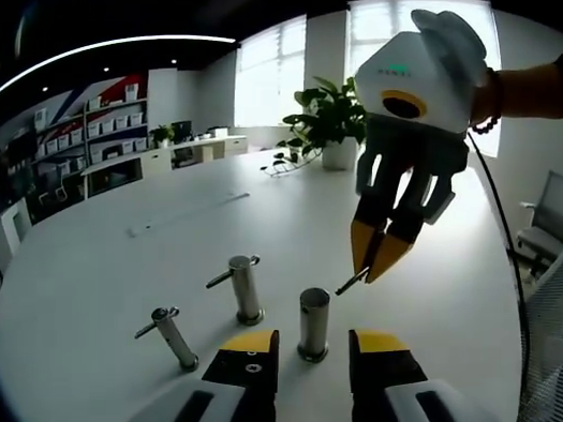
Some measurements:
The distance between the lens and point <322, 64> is 2.546 m.
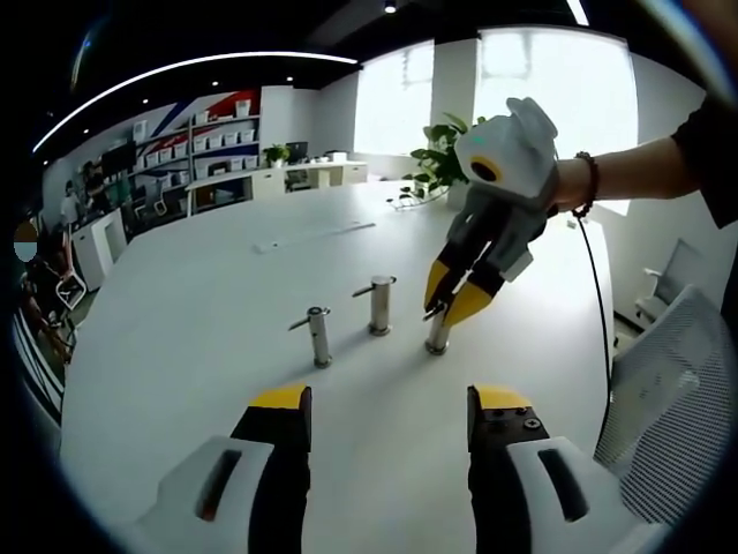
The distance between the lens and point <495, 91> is 1.889 m.
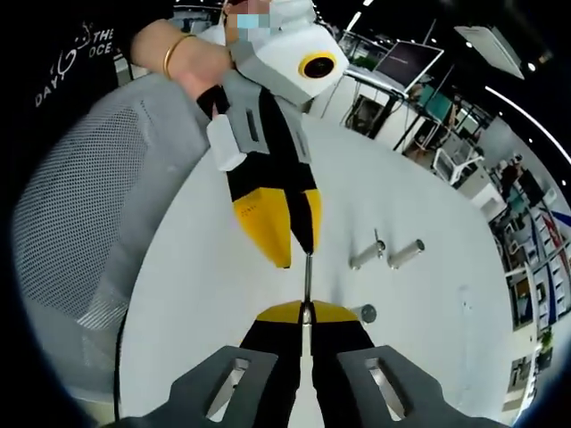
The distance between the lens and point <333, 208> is 0.297 m.
